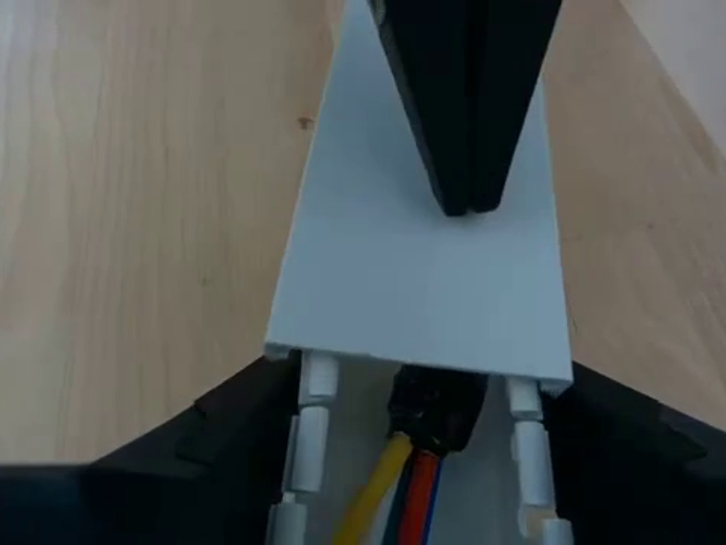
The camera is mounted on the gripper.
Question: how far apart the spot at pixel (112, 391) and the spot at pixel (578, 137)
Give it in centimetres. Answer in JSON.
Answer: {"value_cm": 16.3}

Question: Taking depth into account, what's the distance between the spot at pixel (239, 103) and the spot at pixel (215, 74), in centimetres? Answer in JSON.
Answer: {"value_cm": 1.8}

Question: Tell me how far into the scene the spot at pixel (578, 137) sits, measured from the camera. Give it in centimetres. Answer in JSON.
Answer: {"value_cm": 16.7}

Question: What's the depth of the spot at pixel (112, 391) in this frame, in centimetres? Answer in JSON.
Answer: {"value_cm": 12.1}

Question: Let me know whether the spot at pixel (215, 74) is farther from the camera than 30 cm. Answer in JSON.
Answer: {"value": false}

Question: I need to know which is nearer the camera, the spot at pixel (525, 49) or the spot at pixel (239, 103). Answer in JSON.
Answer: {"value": "spot at pixel (525, 49)"}

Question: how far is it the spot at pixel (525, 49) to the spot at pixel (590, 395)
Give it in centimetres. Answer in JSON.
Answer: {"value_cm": 5.5}

